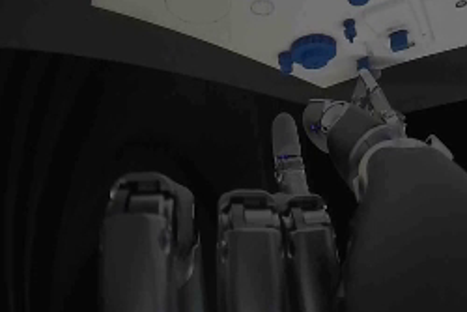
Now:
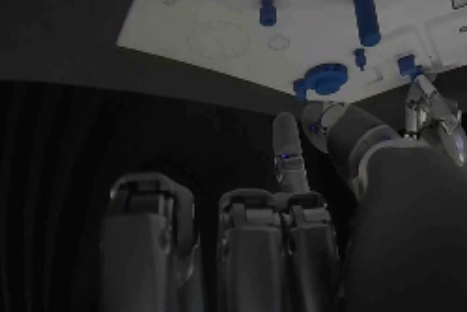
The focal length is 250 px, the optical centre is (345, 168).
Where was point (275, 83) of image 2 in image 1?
[259, 54]
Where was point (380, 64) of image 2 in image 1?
[370, 39]
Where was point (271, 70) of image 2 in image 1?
[254, 39]
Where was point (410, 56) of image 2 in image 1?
[402, 32]
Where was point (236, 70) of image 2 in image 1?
[217, 37]
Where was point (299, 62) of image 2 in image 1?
[285, 32]
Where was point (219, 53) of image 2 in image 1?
[199, 16]
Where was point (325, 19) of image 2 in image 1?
out of view
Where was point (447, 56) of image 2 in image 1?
[441, 35]
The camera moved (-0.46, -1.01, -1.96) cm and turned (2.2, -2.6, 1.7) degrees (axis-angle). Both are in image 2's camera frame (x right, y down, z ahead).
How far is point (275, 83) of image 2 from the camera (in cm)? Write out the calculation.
Match in image 1: (259, 54)
Lens distortion: too large to triangulate
Depth ≈ 34.2 cm
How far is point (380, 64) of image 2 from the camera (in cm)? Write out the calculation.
Match in image 1: (370, 39)
Lens distortion: too large to triangulate
Depth ≈ 34.3 cm
